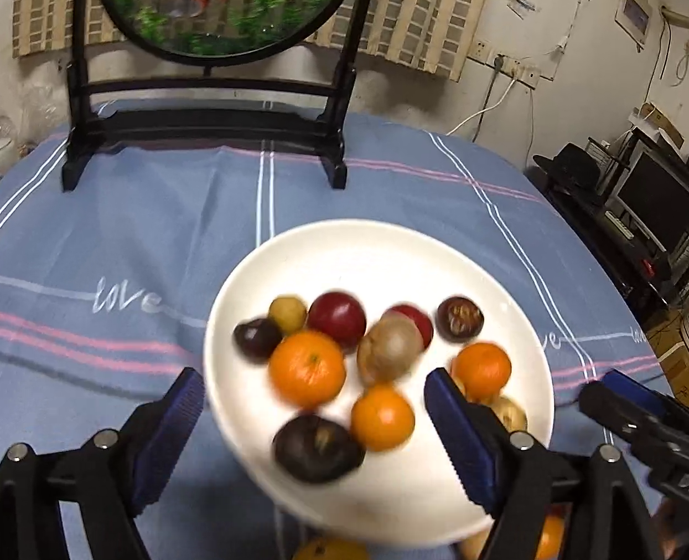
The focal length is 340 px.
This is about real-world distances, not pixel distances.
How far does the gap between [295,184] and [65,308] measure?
286 millimetres

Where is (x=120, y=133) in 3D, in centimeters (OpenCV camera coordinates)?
(-27.9, -18.8, 33.3)

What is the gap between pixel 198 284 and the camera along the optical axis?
24.6 cm

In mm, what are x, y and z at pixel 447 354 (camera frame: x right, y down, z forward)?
(82, 59, 258)

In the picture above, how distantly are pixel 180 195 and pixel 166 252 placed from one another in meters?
0.09

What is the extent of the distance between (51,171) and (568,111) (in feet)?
5.33

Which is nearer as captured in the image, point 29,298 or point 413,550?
point 413,550

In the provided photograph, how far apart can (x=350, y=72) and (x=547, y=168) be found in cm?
106.3

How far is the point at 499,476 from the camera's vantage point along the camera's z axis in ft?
0.22

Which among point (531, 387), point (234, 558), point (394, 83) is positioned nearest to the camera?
point (234, 558)

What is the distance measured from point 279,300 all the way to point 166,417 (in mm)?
147

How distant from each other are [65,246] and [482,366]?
359mm

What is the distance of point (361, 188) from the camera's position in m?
0.41

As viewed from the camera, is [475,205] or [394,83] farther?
[394,83]

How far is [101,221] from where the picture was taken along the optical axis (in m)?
0.26

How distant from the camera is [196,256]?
26.4cm

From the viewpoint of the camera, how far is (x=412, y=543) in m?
0.13

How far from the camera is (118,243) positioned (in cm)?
24.6

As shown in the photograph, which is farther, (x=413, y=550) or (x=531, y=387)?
(x=531, y=387)

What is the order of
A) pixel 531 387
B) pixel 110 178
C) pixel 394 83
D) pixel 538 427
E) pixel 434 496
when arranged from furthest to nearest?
pixel 394 83
pixel 110 178
pixel 531 387
pixel 538 427
pixel 434 496

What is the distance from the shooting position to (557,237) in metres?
0.46

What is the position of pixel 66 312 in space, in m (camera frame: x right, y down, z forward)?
(-0.206, 0.025, 0.190)

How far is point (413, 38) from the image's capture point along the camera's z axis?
74.1cm
